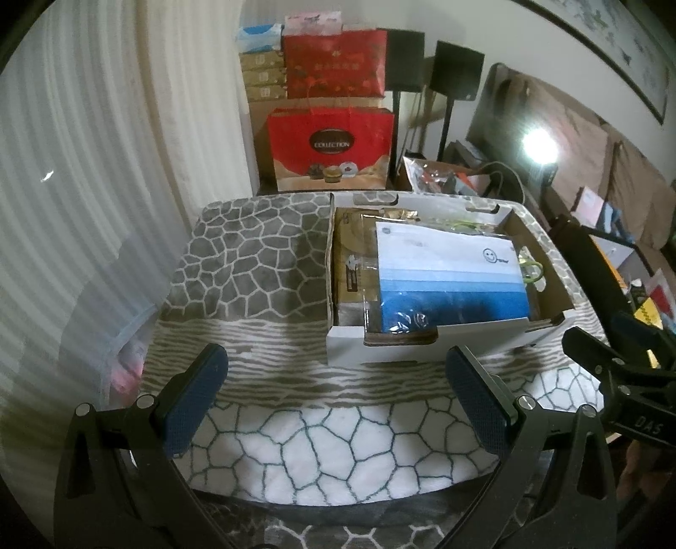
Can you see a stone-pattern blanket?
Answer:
yes
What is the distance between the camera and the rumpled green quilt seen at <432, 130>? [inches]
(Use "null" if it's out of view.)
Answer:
null
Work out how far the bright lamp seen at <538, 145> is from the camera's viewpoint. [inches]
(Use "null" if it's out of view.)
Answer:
20.2 inches
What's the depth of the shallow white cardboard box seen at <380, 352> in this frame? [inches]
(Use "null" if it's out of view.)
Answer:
7.4 inches
